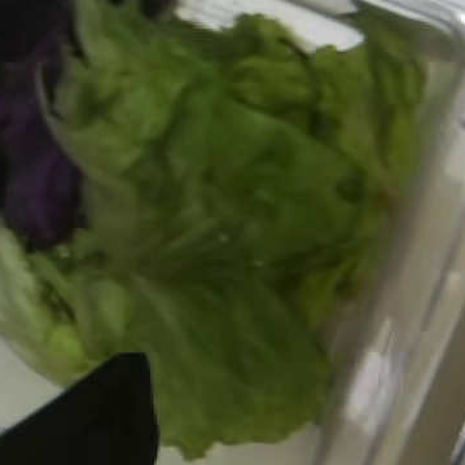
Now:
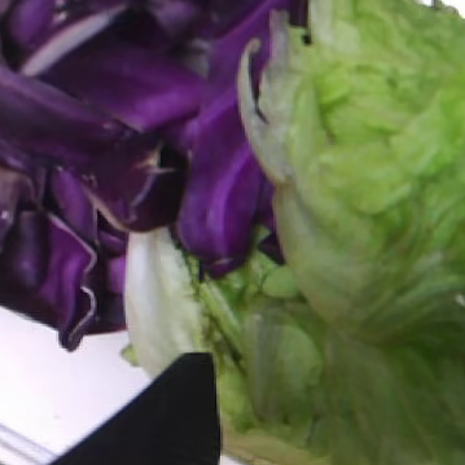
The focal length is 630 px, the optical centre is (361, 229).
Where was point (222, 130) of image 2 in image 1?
[33, 132]
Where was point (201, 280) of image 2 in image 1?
[30, 252]
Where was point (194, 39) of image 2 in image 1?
[3, 64]
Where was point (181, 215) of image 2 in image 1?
[7, 202]
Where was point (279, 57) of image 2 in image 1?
[63, 70]
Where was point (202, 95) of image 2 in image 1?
[12, 106]
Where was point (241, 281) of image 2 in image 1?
[68, 252]
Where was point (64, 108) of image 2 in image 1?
out of view
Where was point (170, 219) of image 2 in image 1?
out of view
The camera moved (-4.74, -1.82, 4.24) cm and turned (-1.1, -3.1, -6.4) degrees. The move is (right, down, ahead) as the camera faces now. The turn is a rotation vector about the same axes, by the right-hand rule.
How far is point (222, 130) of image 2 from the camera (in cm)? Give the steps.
In image 1: (33, 132)
Lens distortion: small
Without the rotation = (33, 132) rotated by (1.1, 3.1, 6.4) degrees = (87, 89)
Disparity in x = 87 - 222 = -135 px
Pixels from centre = 87 - 361 = -274 px
Depth = (focal length × move right - pixels from centre × move ahead) / disparity = (630 × (-4.74) - (-274) × 4.24) / (-135) = (-2986.2 - (-1161.76)) / (-135) = -1824.44 / (-135) = 13.5 cm
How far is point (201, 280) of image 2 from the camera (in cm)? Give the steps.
In image 1: (30, 252)
Lens distortion: small
Without the rotation = (30, 252) rotated by (1.1, 3.1, 6.4) degrees = (72, 205)
Disparity in x = 72 - 201 = -129 px
Pixels from centre = 72 - 361 = -289 px
Depth = (focal length × move right - pixels from centre × move ahead) / disparity = (630 × (-4.74) - (-289) × 4.24) / (-129) = (-2986.2 - (-1225.36)) / (-129) = -1760.84 / (-129) = 13.6 cm
